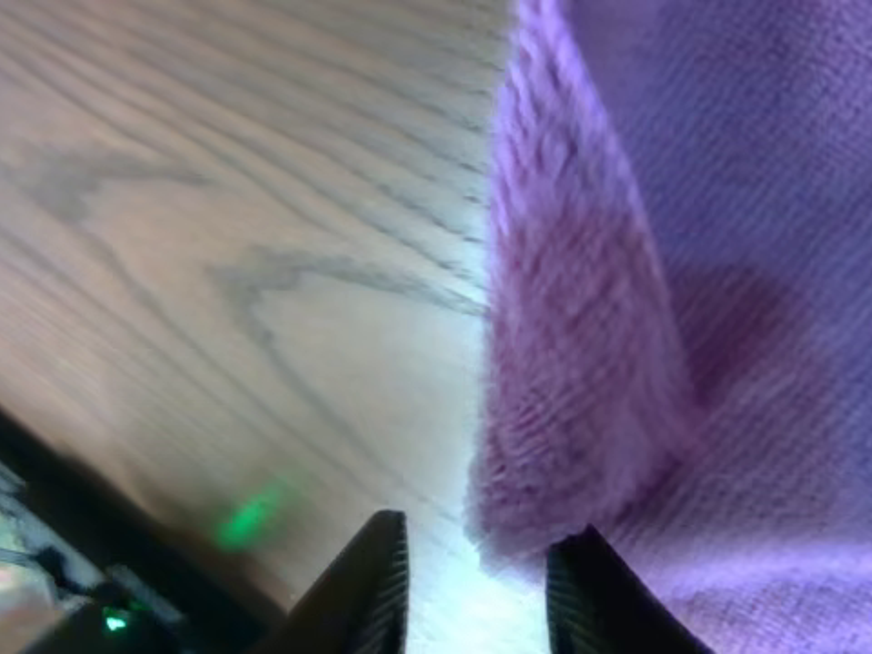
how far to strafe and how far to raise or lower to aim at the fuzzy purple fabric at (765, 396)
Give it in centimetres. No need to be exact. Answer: right: 6 cm; up: 1 cm
